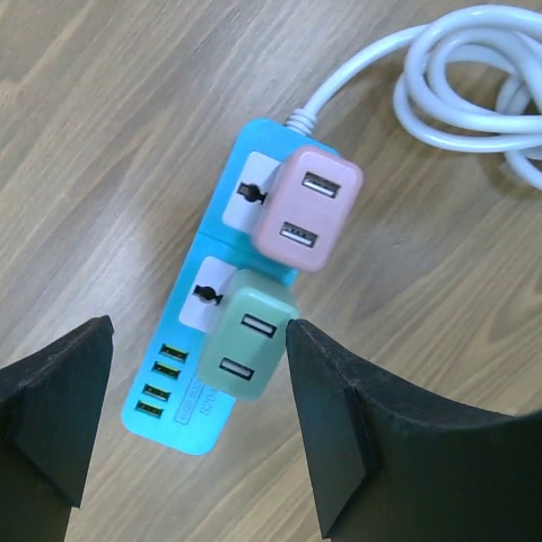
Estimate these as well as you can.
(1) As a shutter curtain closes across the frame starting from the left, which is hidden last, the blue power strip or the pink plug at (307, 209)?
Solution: the pink plug
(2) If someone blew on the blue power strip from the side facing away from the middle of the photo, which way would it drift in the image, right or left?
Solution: right
